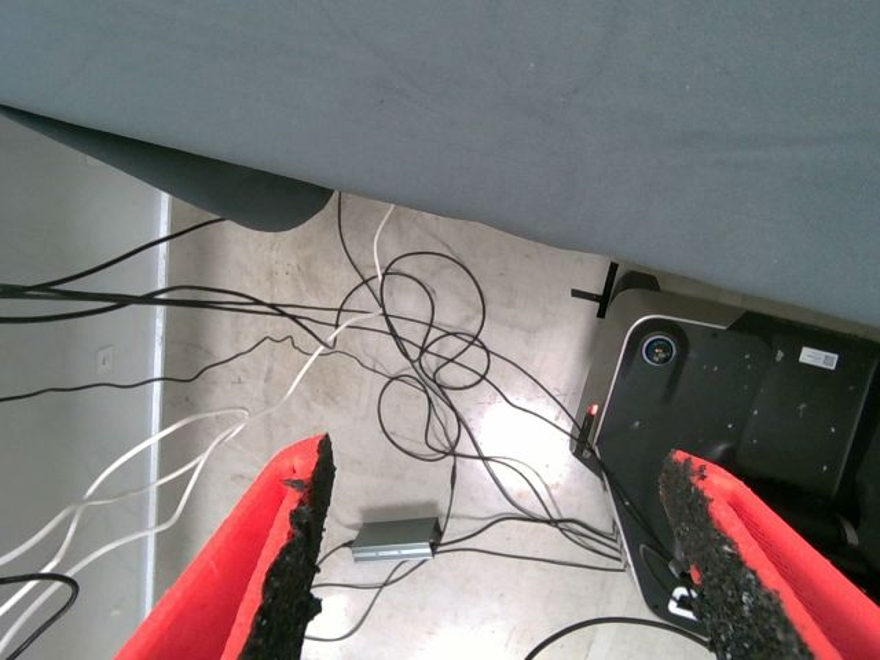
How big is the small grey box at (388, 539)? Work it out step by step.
Actual span ~ 22.5 cm
Endpoints: (353, 541), (438, 537)
Span in pixels = sqrt((438 - 353)**2 + (541 - 537)**2) = 85 px
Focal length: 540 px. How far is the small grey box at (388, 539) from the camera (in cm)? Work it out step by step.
Distance = focal length * actual span / span in pixels = 540 * 22.5 / 85 = 142.9 cm
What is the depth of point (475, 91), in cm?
23.3
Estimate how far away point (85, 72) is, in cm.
26.3
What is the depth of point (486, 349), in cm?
123.3
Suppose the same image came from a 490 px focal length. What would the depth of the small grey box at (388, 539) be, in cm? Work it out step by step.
Distance = focal length * actual span / span in pixels = 490 * 22.5 / 85 = 129.7 cm
